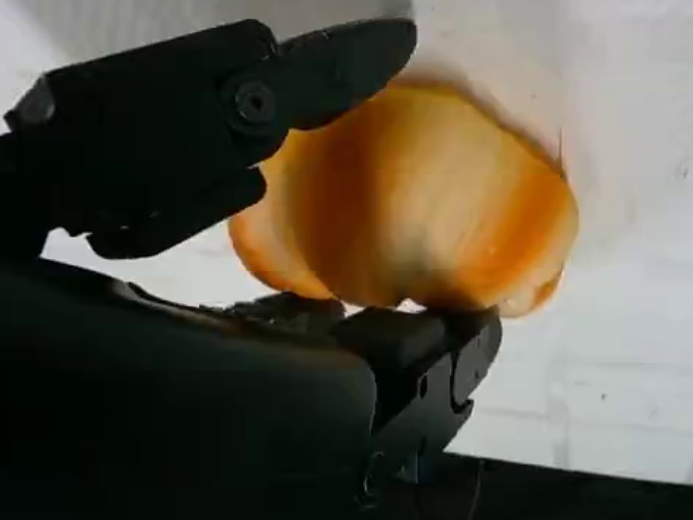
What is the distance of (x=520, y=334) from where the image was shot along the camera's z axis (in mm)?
248

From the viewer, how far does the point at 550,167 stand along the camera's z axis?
15.1 cm

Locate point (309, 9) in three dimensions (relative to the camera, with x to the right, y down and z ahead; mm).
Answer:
(-8, -58, 131)

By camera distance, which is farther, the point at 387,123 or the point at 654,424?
the point at 654,424

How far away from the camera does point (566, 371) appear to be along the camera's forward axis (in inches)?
10.62

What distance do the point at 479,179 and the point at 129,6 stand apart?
99 mm

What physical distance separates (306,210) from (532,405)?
0.231 m

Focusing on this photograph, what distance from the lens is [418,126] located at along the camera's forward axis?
131mm

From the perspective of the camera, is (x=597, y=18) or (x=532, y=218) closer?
(x=597, y=18)

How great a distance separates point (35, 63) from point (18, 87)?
1.7 centimetres

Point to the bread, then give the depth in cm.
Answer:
(416,223), 13.3 cm

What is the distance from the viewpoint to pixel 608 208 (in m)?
0.161

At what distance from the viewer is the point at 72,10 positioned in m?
0.155

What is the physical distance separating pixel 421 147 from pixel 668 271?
10.5cm

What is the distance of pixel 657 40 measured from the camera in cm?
11.3

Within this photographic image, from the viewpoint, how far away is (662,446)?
32.9 cm

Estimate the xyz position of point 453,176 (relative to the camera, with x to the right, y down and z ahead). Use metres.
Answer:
(0.025, -0.020, 0.133)

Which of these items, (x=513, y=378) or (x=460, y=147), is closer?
(x=460, y=147)
